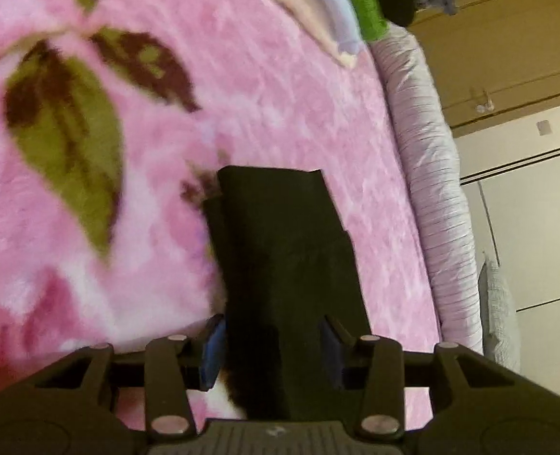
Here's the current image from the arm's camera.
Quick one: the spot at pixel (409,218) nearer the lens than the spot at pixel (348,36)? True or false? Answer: false
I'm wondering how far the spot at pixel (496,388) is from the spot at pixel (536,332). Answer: About 240.3 centimetres apart.
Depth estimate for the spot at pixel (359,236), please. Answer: Roughly 39.5 centimetres.
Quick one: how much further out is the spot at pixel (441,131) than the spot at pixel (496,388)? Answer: The spot at pixel (441,131) is 72.0 centimetres farther back.
